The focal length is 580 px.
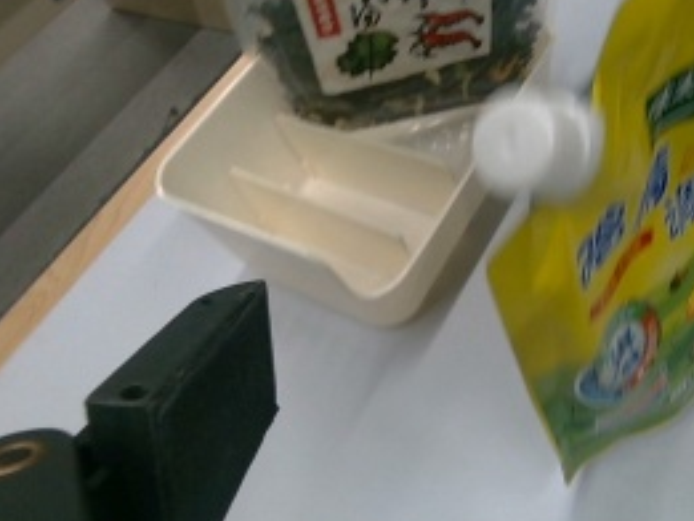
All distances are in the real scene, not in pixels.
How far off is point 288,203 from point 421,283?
0.09 m

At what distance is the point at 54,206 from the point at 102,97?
0.39 m

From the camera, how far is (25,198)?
1613 millimetres

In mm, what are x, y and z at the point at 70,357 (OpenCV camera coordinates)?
(-177, 64, 403)

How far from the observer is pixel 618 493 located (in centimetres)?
24.5

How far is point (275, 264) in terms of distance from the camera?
0.32 m

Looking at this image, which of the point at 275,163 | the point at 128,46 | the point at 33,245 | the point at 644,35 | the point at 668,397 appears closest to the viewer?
the point at 644,35

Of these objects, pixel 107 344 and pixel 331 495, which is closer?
pixel 331 495

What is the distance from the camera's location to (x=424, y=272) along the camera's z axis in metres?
0.31

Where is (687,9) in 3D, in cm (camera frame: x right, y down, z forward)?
(7.5, -5.6, 12.0)

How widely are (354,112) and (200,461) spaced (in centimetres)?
30.8

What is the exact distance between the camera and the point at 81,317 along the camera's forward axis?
0.42m

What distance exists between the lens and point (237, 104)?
353 mm

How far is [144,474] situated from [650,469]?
0.25 m

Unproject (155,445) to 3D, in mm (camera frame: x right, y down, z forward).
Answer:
(-21, 21, 67)

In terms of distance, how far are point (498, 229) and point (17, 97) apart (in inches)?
76.46

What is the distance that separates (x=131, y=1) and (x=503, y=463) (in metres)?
2.02

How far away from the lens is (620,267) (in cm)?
16.2

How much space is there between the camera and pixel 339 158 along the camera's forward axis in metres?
0.37

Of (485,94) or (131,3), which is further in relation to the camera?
(131,3)

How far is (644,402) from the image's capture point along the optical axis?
0.22 m

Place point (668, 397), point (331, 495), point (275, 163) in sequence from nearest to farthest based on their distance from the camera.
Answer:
1. point (668, 397)
2. point (331, 495)
3. point (275, 163)

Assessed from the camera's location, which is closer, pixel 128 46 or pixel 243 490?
pixel 243 490
